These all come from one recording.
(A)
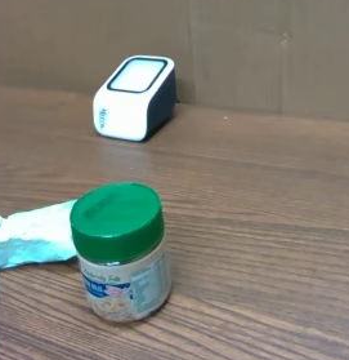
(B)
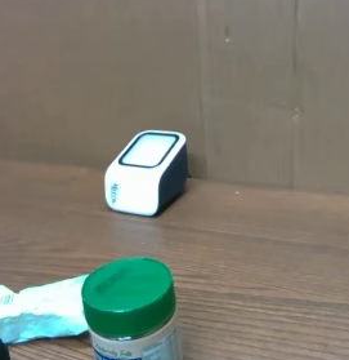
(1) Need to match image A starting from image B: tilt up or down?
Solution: Down.
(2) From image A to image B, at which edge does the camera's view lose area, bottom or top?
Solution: Bottom.
